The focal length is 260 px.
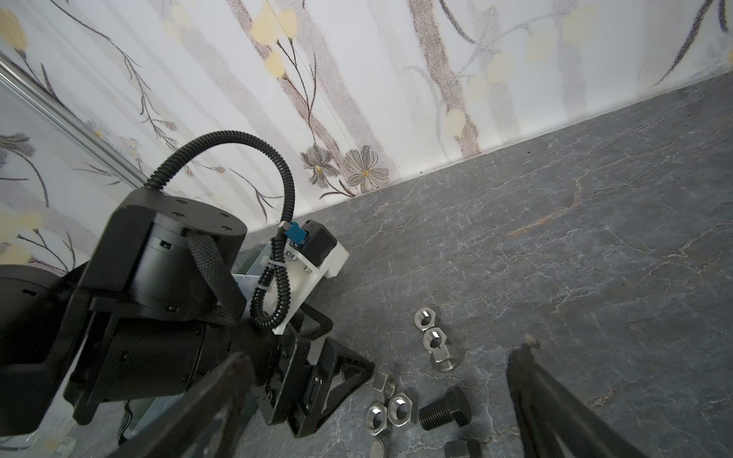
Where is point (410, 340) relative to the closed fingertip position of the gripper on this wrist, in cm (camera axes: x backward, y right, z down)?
(-19.1, 4.2, 7.2)

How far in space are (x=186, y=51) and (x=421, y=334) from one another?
0.587m

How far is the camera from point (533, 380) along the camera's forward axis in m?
0.078

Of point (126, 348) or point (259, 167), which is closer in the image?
point (126, 348)

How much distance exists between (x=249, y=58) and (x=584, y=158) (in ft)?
1.755

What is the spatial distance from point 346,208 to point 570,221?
38.0 centimetres

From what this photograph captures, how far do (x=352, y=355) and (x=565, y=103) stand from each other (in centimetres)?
45.4

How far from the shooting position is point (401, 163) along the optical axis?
52.2cm

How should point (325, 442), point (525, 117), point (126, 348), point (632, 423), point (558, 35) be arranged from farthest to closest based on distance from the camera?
point (525, 117) → point (558, 35) → point (325, 442) → point (632, 423) → point (126, 348)

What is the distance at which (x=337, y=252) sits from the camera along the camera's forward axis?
0.225 meters

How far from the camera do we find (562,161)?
34.2cm

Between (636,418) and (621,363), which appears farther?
(621,363)

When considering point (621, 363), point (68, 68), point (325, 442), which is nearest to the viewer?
point (621, 363)

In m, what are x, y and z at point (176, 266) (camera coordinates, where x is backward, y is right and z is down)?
(-0.150, -0.115, 0.024)

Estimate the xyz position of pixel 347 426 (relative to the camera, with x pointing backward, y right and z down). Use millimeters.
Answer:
(-259, -26, 191)

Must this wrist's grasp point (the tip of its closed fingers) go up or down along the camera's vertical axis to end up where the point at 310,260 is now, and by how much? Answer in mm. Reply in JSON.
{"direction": "up", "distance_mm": 21}

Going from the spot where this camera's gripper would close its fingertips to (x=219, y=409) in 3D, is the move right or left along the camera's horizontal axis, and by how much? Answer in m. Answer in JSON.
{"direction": "left", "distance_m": 0.049}

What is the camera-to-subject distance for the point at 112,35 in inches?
18.40

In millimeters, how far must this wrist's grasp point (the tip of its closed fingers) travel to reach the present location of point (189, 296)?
128

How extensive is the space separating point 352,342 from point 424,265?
13.1cm

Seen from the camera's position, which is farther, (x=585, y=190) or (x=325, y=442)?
(x=585, y=190)

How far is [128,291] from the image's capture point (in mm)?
148

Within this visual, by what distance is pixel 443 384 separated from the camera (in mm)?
241

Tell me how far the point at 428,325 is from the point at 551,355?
0.107 m

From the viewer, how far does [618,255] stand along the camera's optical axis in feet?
0.777

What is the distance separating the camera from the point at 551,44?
357 millimetres

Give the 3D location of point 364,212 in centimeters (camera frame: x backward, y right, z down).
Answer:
(-50.8, -1.6, -2.0)
